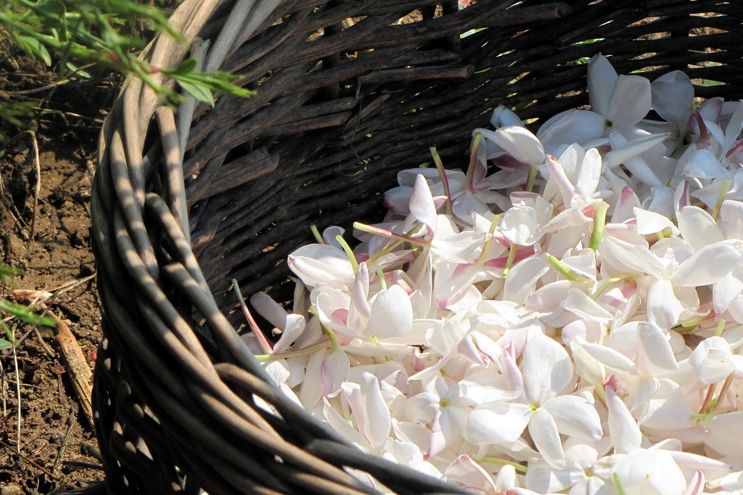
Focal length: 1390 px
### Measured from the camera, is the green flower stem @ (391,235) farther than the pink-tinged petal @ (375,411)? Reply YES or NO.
YES

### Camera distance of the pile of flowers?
364 mm

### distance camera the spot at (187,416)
275 mm

